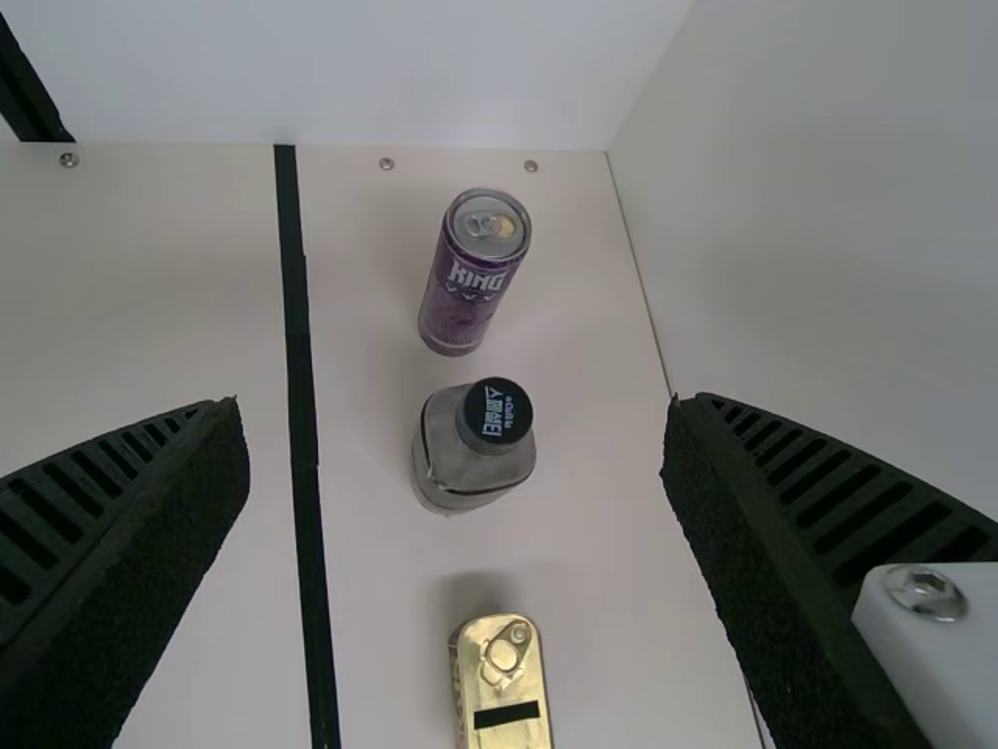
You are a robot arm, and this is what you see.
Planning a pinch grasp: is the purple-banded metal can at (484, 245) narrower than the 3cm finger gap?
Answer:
No
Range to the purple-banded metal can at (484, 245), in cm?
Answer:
Around 37.7cm
